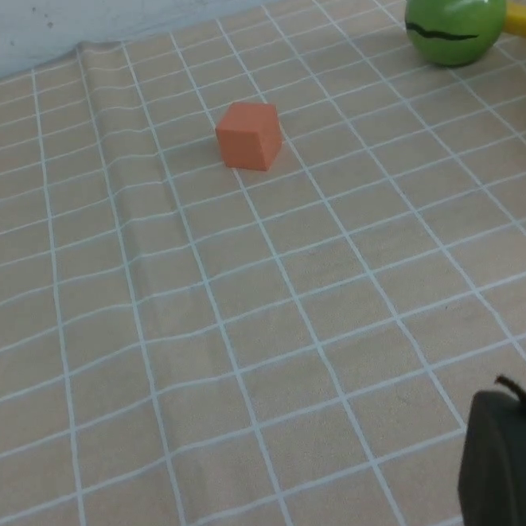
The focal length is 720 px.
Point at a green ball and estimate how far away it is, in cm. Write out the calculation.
Location: (454, 14)
Edge pixels: (405, 17), (504, 17)
Size in pixels = 504 - 405 = 99 px
True size ≈ 7.3 cm
Distance from the camera = focal length * true size / size in pixels = 720 * 7.3 / 99 = 53.1 cm
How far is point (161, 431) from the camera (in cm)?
38.1
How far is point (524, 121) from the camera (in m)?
0.508
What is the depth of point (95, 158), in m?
0.585
